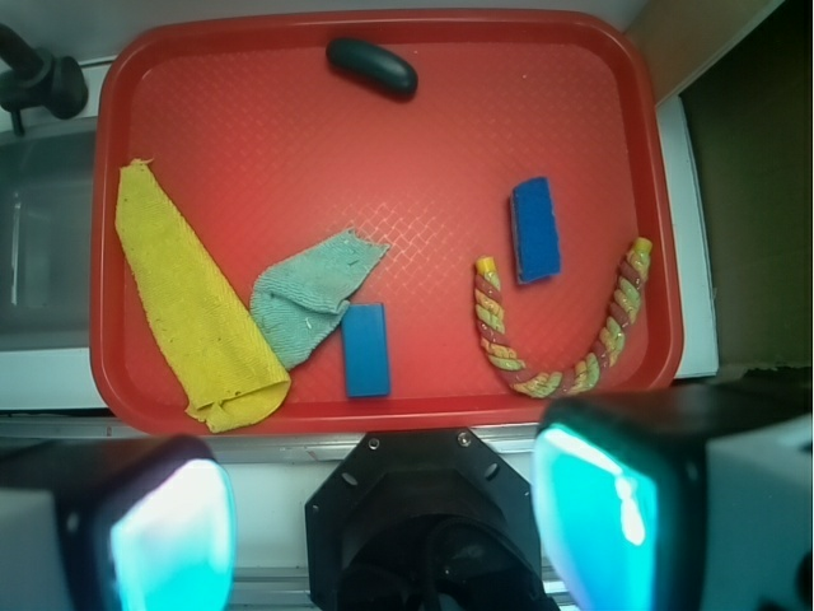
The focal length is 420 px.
The blue block seen at (536, 229) measures 0.03 metres across.
The Euclidean distance from the blue block seen at (536, 229) to the red tray seen at (382, 141) measures 0.13 metres.
The maximum extent of the blue block seen at (536, 229) is roughly 0.07 metres.
